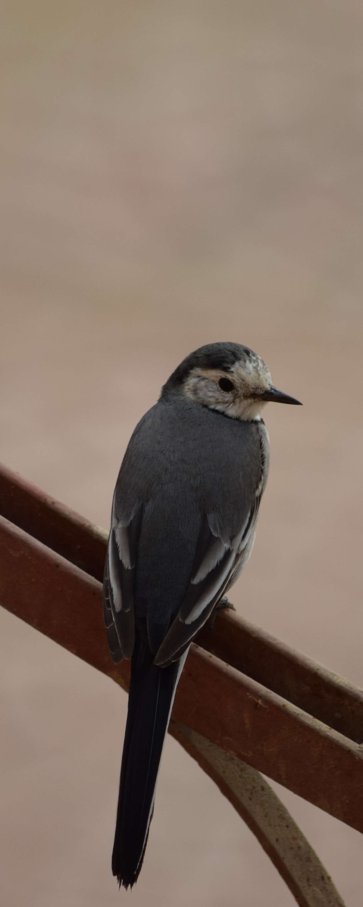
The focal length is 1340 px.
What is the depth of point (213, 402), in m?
0.468
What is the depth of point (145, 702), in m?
0.366
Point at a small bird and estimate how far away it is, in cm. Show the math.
Position in the image: (181, 547)
Opposite edges: (117, 878), (226, 343)
Apparent size = sqrt((226 - 117)^2 + (878 - 343)^2) = 546 px
Actual size: about 17.2 cm
Depth = focal length * actual size / apparent size = 1340 * 17.2 / 546 = 42.2 cm
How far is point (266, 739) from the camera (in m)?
0.350
